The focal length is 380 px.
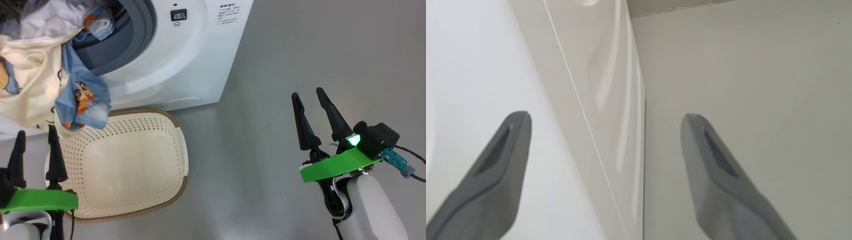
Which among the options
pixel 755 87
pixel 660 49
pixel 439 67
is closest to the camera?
pixel 439 67

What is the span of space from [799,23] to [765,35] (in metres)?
0.08

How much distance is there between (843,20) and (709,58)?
289 mm

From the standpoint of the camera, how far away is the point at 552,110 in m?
0.24

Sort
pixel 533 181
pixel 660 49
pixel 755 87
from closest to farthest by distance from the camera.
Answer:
1. pixel 533 181
2. pixel 755 87
3. pixel 660 49

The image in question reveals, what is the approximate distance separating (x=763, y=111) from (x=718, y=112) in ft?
0.24

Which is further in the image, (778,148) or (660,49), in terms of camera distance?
(660,49)

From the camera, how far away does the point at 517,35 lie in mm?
201

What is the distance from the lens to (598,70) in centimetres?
36.9

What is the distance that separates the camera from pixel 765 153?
60.8 centimetres

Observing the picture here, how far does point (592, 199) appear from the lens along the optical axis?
30.9 centimetres

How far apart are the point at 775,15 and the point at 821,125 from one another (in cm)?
35.3

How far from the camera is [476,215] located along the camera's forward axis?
7.0 cm

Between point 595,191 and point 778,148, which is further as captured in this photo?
point 778,148

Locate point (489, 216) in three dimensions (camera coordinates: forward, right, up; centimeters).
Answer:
(7.3, -2.8, -1.8)

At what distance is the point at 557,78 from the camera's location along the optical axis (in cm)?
25.2

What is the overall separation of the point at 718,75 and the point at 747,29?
0.17 m

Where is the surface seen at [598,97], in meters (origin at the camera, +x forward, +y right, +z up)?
(0.358, -0.038, 0.021)

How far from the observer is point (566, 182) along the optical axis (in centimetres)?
28.3

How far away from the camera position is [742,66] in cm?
76.9

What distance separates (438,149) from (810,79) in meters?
0.63

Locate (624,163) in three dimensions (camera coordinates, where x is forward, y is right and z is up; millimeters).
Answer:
(454, -17, -48)

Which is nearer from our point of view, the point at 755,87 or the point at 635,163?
the point at 635,163
